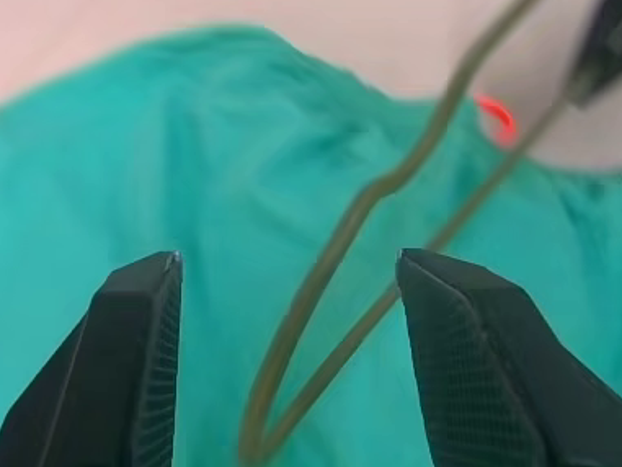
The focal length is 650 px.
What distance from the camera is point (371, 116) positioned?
0.297 meters

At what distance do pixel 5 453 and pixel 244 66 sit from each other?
0.272 metres

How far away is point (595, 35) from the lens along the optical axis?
0.284m

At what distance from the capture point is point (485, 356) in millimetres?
73

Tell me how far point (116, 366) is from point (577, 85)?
0.929 feet

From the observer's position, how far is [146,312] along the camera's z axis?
0.075 metres

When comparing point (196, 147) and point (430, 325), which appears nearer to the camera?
point (430, 325)

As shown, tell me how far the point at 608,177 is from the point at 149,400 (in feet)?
0.807

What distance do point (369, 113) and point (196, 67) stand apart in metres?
0.089

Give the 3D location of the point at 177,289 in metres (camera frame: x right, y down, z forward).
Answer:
(-0.022, 0.009, 0.103)

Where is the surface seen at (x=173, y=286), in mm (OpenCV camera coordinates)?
(-21, 8, 96)

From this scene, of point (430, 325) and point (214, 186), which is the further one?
point (214, 186)

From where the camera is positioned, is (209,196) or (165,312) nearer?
(165,312)

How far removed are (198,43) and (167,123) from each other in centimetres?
5.5

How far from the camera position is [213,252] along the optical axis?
247mm

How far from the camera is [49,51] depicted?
0.364 meters

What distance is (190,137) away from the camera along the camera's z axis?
0.942 feet

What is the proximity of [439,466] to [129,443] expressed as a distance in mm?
45

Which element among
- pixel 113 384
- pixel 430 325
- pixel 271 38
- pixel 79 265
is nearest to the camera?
pixel 113 384

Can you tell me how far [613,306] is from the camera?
0.247m

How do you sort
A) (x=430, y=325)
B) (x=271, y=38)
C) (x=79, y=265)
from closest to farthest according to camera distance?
1. (x=430, y=325)
2. (x=79, y=265)
3. (x=271, y=38)

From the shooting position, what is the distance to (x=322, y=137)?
0.286 metres

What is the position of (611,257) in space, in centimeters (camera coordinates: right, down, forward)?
(11.2, 0.9, 25.6)
